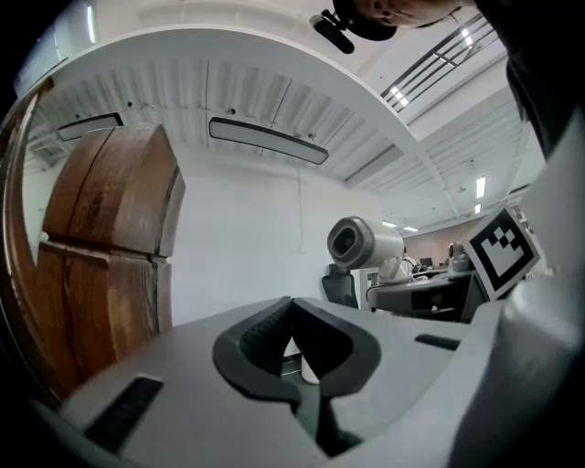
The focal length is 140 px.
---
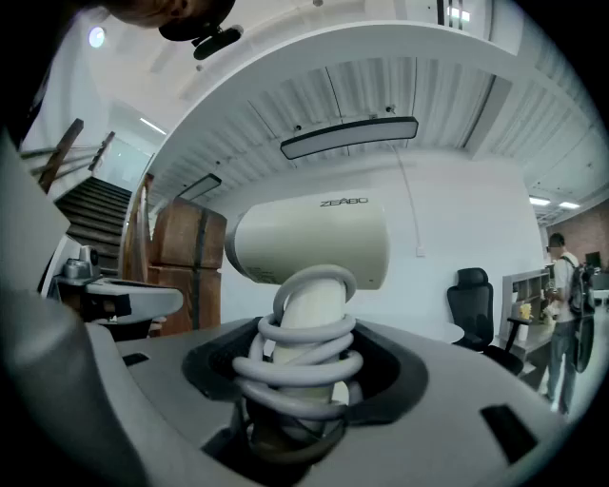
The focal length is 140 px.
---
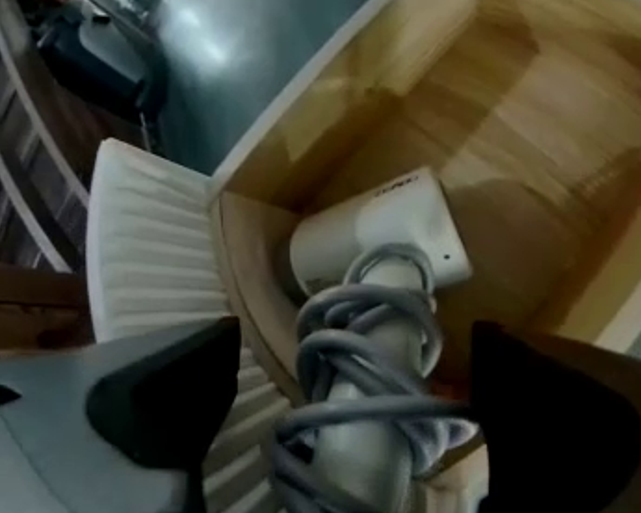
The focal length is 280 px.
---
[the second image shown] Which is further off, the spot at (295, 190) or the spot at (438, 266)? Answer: spot at (295, 190)
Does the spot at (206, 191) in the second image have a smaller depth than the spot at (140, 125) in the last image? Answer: No
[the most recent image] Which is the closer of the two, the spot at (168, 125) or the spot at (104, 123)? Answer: spot at (104, 123)
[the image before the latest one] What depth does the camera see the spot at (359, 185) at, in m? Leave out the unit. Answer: 1.56
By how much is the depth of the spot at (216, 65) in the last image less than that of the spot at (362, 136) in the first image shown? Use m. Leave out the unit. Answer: 0.41
